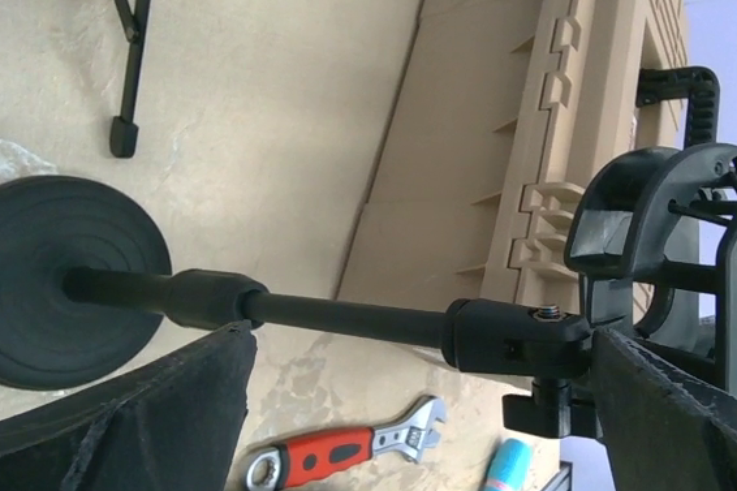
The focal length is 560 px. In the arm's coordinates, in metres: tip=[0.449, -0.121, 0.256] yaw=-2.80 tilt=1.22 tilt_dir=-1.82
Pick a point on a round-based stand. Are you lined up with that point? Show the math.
Round-based stand: at (47, 225)
Going straight down, the gripper lands at: (37, 305)
Offset right in the image ≈ 0.002 m
Offset up in the image ≈ 0.039 m
Image right, in the arm's axes = (cos(yaw), sin(yaw)) = (cos(-2.80), sin(-2.80)) = (-0.942, -0.335)
Image up, in the arm's axes = (-sin(yaw), cos(yaw)) = (0.335, -0.942)
Move = offset right × image right + offset up × image up = 0.002 × (-0.942, -0.335) + 0.039 × (0.335, -0.942) = (0.011, -0.037) m
Target = tip + move = (0.449, -0.121) + (0.011, -0.037) = (0.460, -0.158) m
Length of the move = √(0.011² + (-0.037)²) = 0.039 m
Lined up (within 0.02 m)? 0.039 ≥ 0.02, so no
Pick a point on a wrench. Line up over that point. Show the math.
Wrench: at (296, 461)
Going straight down, the gripper lands at: (37, 305)
Offset right in the image ≈ 0.175 m
Offset up in the image ≈ -0.123 m
Image right, in the arm's axes = (cos(yaw), sin(yaw)) = (cos(-2.80), sin(-2.80)) = (-0.942, -0.335)
Image up, in the arm's axes = (-sin(yaw), cos(yaw)) = (0.335, -0.942)
Move = offset right × image right + offset up × image up = 0.175 × (-0.942, -0.335) + (-0.123) × (0.335, -0.942) = (-0.206, 0.057) m
Target = tip + move = (0.449, -0.121) + (-0.206, 0.057) = (0.243, -0.064) m
Length of the move = √((-0.206)² + 0.057²) = 0.214 m
Lined up before moving (within 0.02 m)? 0.214 ≥ 0.02, so no
